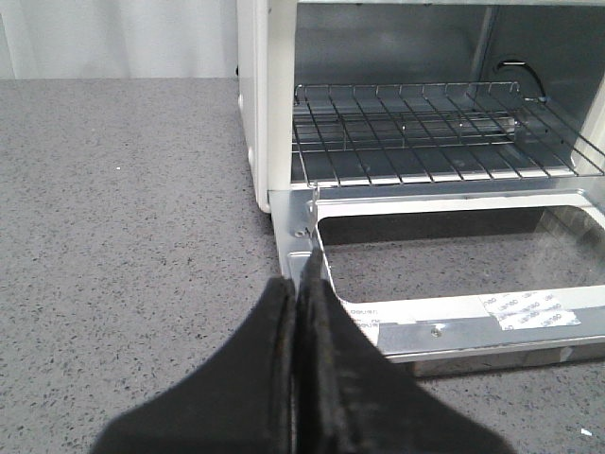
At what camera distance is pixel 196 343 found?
11.65 inches

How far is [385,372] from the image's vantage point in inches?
2.96

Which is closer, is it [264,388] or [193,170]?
[264,388]

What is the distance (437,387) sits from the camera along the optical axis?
275mm

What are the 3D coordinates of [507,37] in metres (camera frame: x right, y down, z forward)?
(0.228, -0.189, 0.523)

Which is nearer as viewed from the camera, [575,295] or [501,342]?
[501,342]

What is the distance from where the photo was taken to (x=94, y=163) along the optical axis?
480 mm

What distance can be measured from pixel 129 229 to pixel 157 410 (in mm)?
355

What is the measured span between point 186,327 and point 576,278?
0.294 m

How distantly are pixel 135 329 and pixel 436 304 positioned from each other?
19.2 centimetres

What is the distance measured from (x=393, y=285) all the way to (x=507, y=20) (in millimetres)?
354

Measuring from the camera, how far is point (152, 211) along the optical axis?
0.415 metres

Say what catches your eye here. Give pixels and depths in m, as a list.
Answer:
- oven door (454, 313): 0.278 m

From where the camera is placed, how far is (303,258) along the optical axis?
309mm

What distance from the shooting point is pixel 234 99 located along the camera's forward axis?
640 mm

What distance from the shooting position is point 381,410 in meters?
0.063

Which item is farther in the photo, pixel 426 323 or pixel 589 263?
pixel 589 263

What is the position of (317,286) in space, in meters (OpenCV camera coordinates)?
(0.003, 0.019, 0.113)
